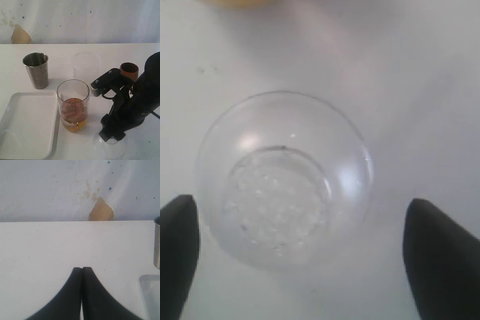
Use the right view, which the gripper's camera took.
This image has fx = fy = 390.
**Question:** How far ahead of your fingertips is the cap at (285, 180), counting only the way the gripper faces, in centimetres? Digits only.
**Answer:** 8.9

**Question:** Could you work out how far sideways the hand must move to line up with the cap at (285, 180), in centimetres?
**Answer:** left by 0.7

